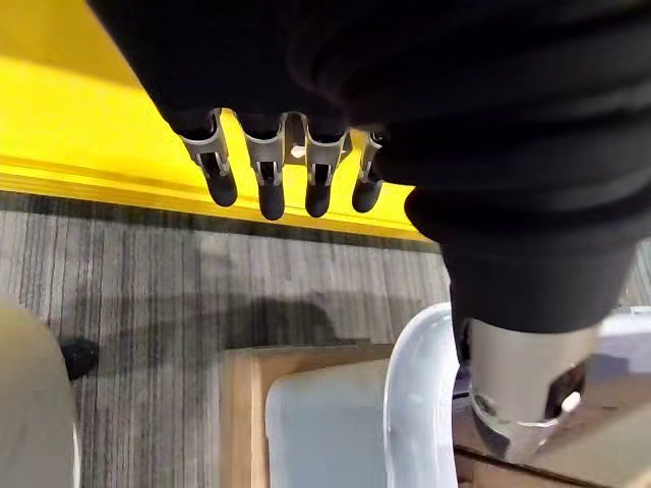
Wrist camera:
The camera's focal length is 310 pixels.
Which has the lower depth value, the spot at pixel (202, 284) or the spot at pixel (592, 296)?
The spot at pixel (592, 296)

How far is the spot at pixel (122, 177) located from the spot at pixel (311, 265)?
38.2 centimetres

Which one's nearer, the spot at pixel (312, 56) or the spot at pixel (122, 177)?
The spot at pixel (312, 56)

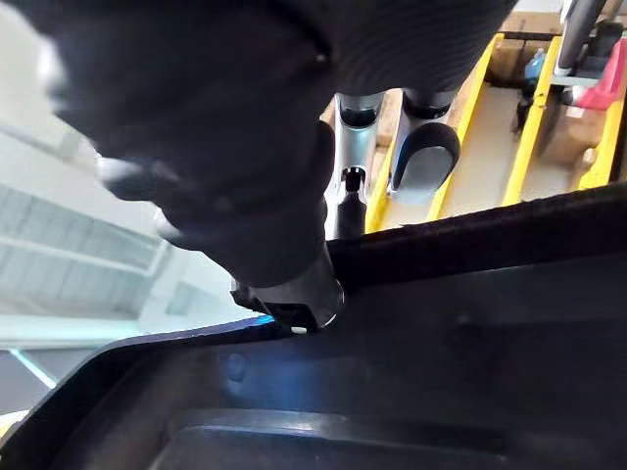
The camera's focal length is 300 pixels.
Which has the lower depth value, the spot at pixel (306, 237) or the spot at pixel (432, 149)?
The spot at pixel (306, 237)

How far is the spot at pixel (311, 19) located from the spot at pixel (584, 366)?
11.2 centimetres

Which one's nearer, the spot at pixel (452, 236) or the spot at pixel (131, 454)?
The spot at pixel (452, 236)

